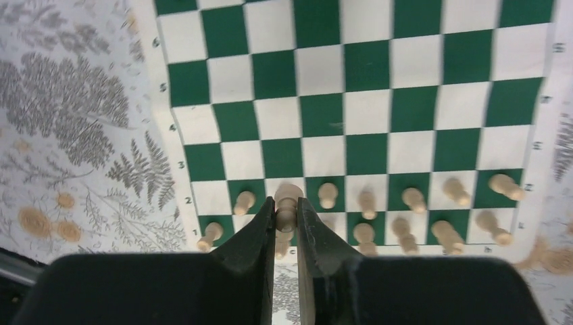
(1) Say how far the spot at (x=202, y=212) is from the spot at (x=163, y=128). Use mm. Answer in a sentence.
Solution: From the spot at (x=202, y=212) to the spot at (x=163, y=128) it is 89 millimeters.
(2) The spot at (x=457, y=101) is less than 400 millimeters from camera, true? Reply YES or NO.
Solution: YES
(3) Calculate the distance from the spot at (x=343, y=245) to the spot at (x=212, y=199). Use mm. Answer in a sentence.
Solution: Going straight from the spot at (x=343, y=245) to the spot at (x=212, y=199) covers 225 millimeters.
(4) is the spot at (x=225, y=218) closer than 200 millimeters to the camera
Reply YES or NO.
Solution: NO
(5) Who's closer to the camera, the spot at (x=343, y=245) or the spot at (x=202, y=212)? Answer in a sentence.
Solution: Measured from the camera, the closer of the spot at (x=343, y=245) and the spot at (x=202, y=212) is the spot at (x=343, y=245).
(6) From the camera, how far is the spot at (x=212, y=199)? Use mm. Answer in a sentence.
Solution: The range from the camera to the spot at (x=212, y=199) is 288 millimeters.
